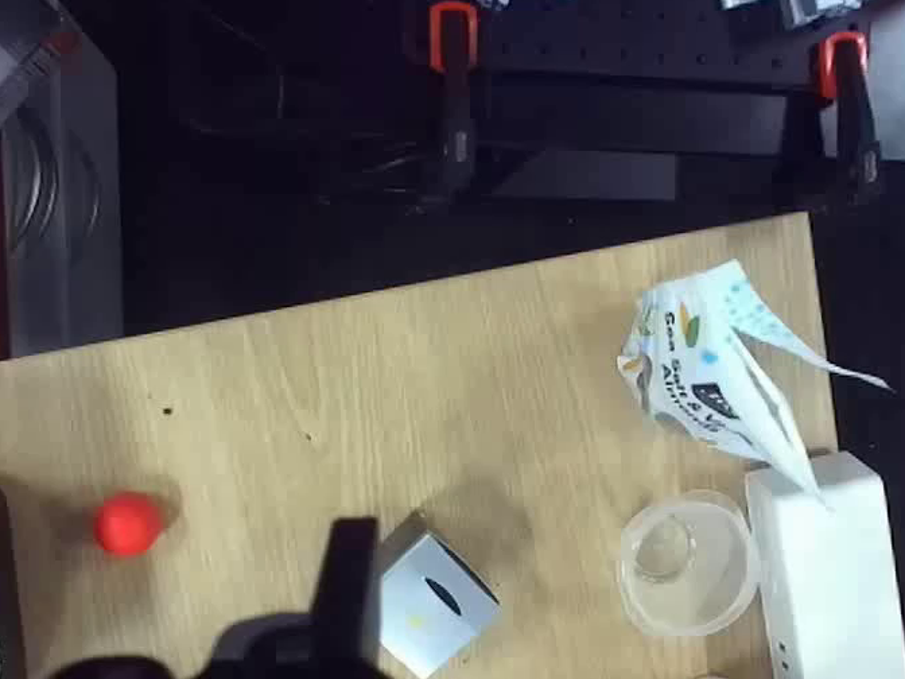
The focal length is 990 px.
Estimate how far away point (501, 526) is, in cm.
69.2
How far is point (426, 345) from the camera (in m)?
0.66
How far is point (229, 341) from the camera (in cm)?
64.1
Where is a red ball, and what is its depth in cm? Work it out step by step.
Pixel: (131, 520)
Opposite edges: (96, 524), (163, 524)
Apparent size = 163 - 96 = 67 px
Real size ≈ 3.9 cm
Depth = focal length · real size / apparent size = 990 · 3.9 / 67 = 57.6 cm
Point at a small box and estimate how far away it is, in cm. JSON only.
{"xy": [831, 594], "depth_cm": 67.5}
